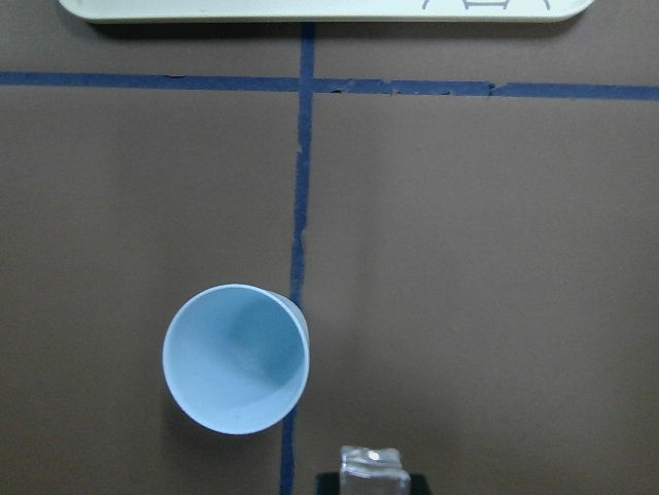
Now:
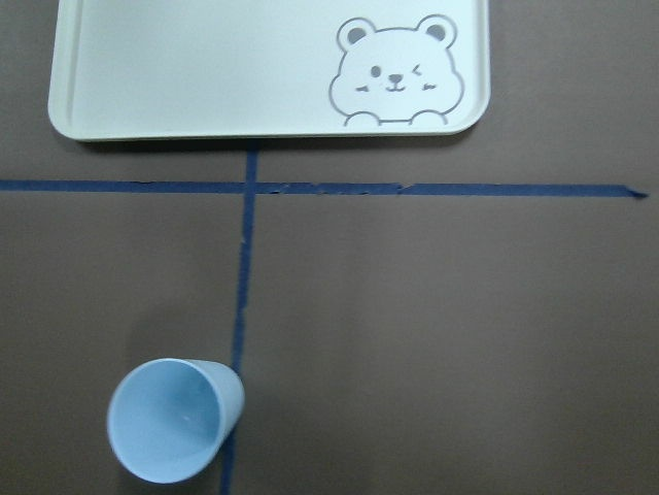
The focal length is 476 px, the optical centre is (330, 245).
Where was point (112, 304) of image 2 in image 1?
[144, 225]
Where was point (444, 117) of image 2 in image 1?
[546, 1]
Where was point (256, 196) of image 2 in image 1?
[314, 95]
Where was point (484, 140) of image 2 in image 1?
[593, 30]
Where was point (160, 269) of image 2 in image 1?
[200, 184]
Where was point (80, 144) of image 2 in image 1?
[92, 27]
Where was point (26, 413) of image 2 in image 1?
[47, 351]
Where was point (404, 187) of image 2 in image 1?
[495, 87]
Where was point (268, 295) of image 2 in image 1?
[331, 215]
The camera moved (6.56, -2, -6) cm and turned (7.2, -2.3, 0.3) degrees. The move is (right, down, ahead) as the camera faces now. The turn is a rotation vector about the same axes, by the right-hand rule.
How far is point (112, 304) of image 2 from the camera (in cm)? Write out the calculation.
In image 1: (144, 225)
Lens distortion: small
Corrected for the turn = (144, 225) rotated by (-7.2, 2.3, -0.3) degrees = (165, 286)
Disparity in x = 165 - 112 = 53 px
Pixels from centre = 165 - 330 = -165 px
Depth = (focal length · move right - pixels from centre · move ahead) / disparity = (476 · 6.56 - (-165) · (-6)) / 53 = (3122.56 - 990) / 53 = 2132.56 / 53 = 40.2 cm
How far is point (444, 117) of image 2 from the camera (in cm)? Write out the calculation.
In image 1: (546, 1)
Lens distortion: small
Corrected for the turn = (546, 1) rotated by (-7.2, 2.3, -0.3) degrees = (556, 68)
Disparity in x = 556 - 444 = 112 px
Pixels from centre = 556 - 330 = 226 px
Depth = (focal length · move right - pixels from centre · move ahead) / disparity = (476 · 6.56 - 226 · (-6)) / 112 = (3122.56 - (-1356)) / 112 = 4478.56 / 112 = 40.0 cm
